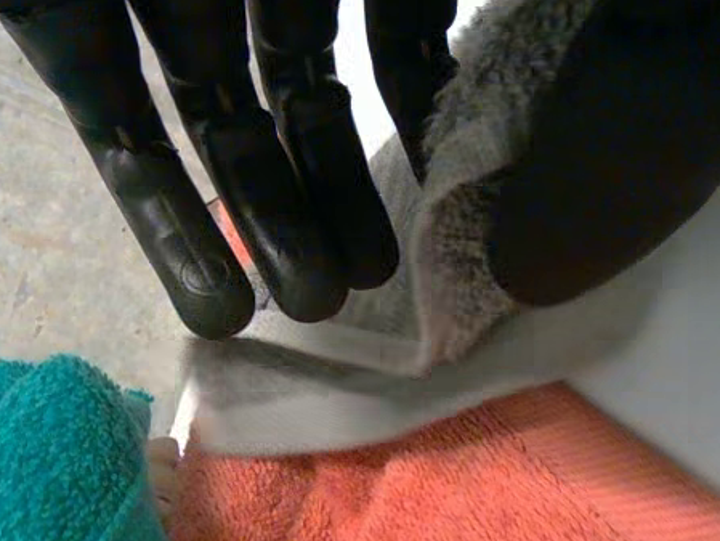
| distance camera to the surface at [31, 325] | 49.6 cm |
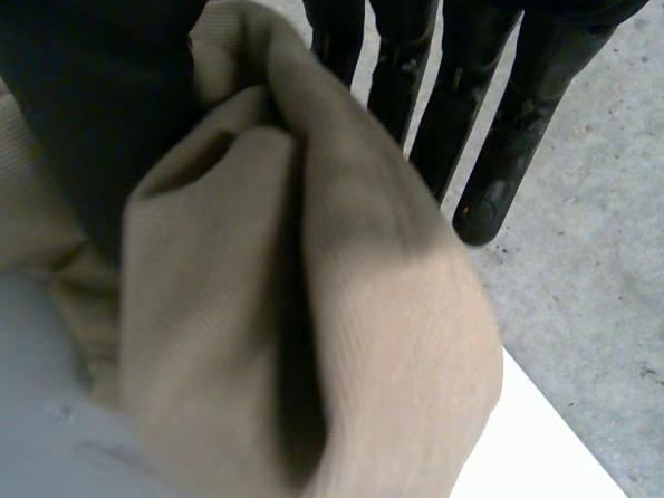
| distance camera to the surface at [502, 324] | 54.6 cm |
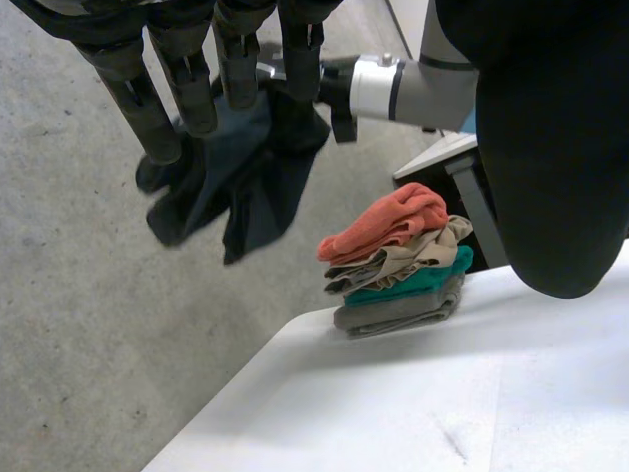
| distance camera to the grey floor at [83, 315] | 62.5 cm |
